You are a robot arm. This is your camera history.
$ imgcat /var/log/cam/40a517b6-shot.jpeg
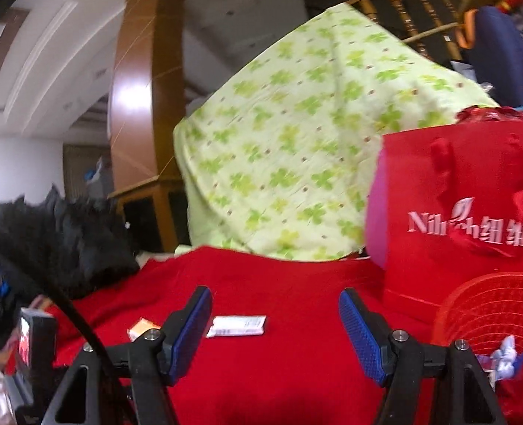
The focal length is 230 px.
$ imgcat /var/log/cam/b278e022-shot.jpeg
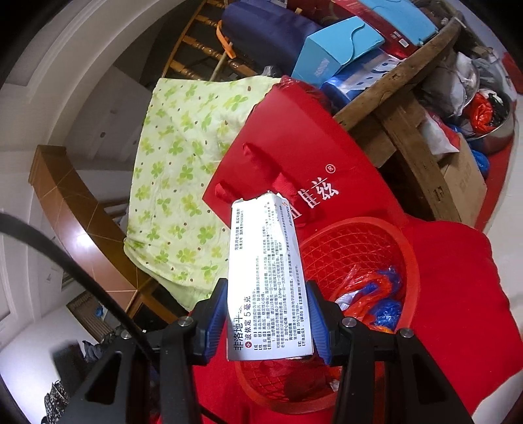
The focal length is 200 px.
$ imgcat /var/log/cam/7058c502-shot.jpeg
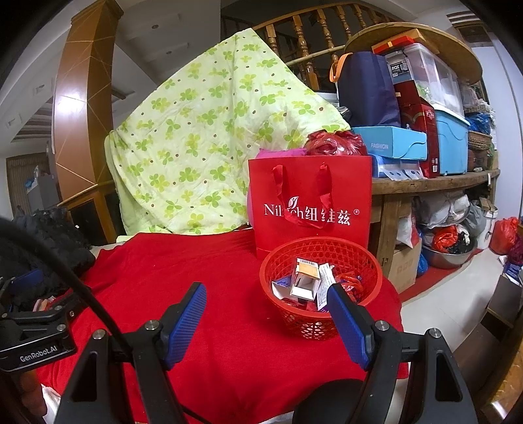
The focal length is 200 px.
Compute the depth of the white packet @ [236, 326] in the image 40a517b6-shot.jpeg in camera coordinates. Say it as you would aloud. Forty centimetres
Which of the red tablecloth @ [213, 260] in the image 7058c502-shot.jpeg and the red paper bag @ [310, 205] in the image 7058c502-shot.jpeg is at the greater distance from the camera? The red tablecloth
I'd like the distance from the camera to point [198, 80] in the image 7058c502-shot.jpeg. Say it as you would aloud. Ninety-eight centimetres
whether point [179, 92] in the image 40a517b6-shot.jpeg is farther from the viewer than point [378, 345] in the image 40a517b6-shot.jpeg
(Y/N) Y
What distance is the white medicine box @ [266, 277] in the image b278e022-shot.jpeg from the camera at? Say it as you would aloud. Eleven centimetres
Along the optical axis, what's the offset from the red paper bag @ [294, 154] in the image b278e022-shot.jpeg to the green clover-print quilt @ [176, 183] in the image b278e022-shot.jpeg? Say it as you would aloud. Eighty-seven centimetres
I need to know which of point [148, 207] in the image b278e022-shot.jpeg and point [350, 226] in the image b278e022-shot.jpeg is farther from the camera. Point [148, 207] in the image b278e022-shot.jpeg
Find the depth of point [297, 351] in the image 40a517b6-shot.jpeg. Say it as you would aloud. Thirty-two centimetres
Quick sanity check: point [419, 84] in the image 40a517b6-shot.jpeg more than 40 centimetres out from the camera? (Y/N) Y
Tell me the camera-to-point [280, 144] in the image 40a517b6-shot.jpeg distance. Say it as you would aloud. One hundred six centimetres
